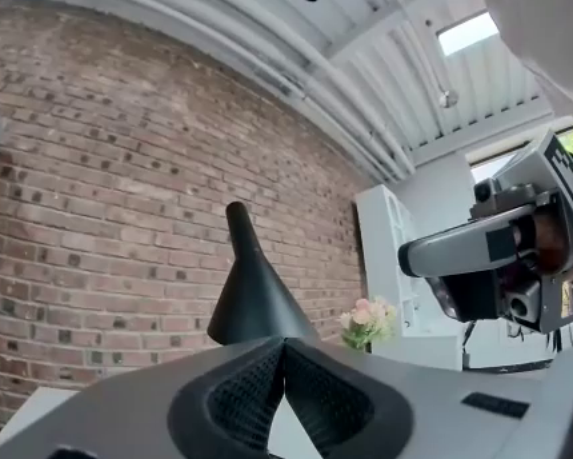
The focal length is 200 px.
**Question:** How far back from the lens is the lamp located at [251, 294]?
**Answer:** 0.232 m or so.

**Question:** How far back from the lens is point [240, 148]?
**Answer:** 1.043 m or so.

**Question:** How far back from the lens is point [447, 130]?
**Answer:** 2.217 m or so.

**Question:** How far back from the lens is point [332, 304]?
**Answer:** 1.227 m or so.

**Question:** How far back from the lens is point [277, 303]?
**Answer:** 0.233 m or so.

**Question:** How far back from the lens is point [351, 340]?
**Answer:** 0.491 m or so.

